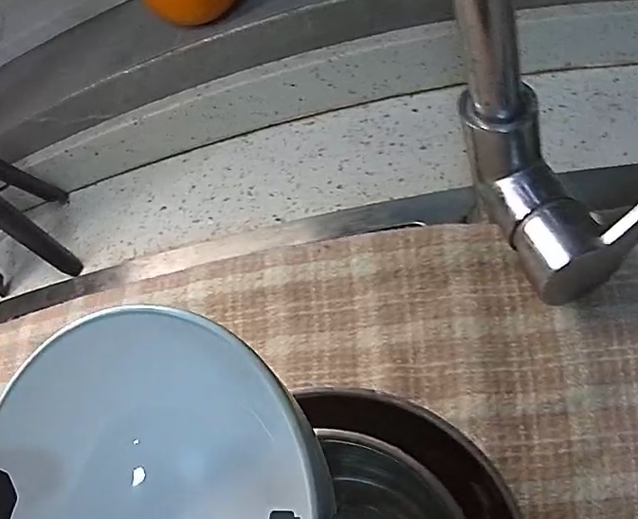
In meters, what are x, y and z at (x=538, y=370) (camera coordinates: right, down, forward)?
(0.099, 0.047, 0.246)

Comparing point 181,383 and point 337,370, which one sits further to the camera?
point 337,370

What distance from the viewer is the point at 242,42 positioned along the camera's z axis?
0.383 metres

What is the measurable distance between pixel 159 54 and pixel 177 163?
0.306 feet

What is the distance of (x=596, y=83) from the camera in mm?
361

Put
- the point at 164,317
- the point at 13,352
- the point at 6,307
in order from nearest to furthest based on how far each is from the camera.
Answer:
the point at 164,317 < the point at 13,352 < the point at 6,307

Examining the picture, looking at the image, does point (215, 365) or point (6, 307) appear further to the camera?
point (6, 307)

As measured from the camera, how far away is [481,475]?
0.542 feet

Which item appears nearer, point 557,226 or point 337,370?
point 557,226

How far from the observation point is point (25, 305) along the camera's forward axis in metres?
0.430

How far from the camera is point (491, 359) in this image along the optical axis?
0.256m

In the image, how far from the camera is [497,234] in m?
0.281

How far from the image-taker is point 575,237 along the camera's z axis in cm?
22.5

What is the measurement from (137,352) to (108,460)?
3.7 cm

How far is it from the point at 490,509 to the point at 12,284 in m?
0.434

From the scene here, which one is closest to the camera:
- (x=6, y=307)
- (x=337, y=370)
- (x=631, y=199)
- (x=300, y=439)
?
(x=300, y=439)

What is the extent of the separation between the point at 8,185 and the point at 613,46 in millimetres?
466

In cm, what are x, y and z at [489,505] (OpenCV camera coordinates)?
(5.3, 7.3, 16.1)

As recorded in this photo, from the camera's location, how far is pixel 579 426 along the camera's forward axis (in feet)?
0.745

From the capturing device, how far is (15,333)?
0.376 meters

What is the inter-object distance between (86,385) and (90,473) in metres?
0.028

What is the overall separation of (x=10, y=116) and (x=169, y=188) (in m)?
0.161

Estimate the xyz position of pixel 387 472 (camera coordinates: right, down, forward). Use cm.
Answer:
(2.3, 6.9, 18.2)
